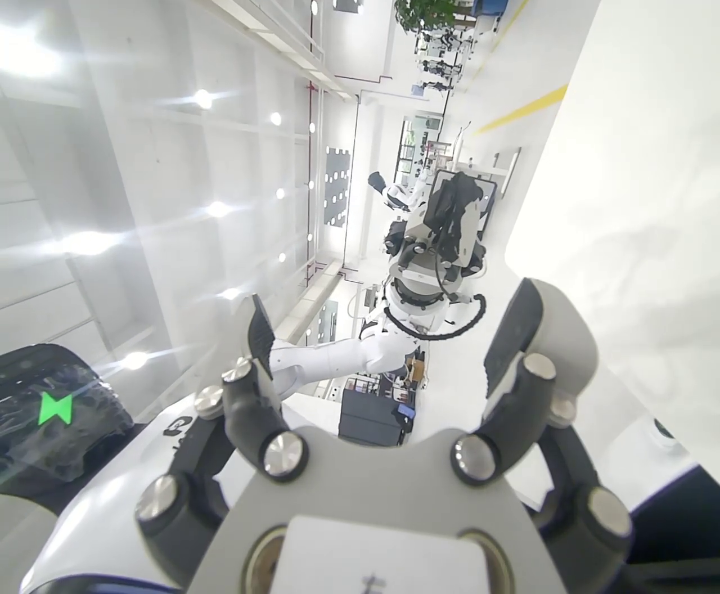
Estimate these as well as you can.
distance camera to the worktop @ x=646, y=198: 0.30 m
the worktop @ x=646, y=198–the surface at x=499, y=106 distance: 4.07 m
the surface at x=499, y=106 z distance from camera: 3.42 m
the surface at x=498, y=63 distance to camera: 3.89 m
